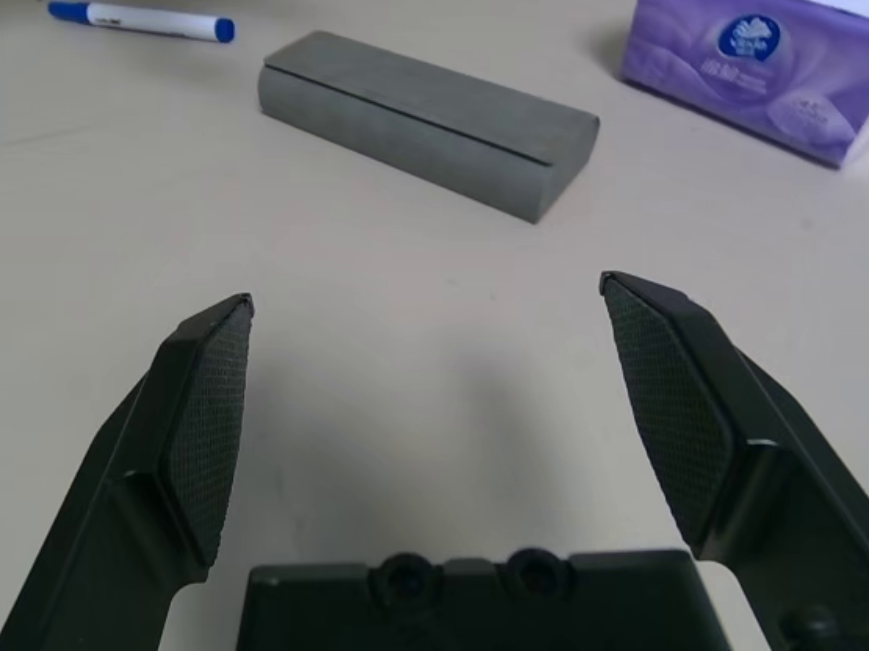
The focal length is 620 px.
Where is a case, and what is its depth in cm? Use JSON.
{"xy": [429, 116], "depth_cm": 27.1}
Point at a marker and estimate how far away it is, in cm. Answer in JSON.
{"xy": [138, 21], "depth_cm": 39.4}
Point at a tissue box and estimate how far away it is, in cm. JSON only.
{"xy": [766, 39], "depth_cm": 28.0}
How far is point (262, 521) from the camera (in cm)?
17.2
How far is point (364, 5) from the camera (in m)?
0.430
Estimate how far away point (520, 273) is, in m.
0.241
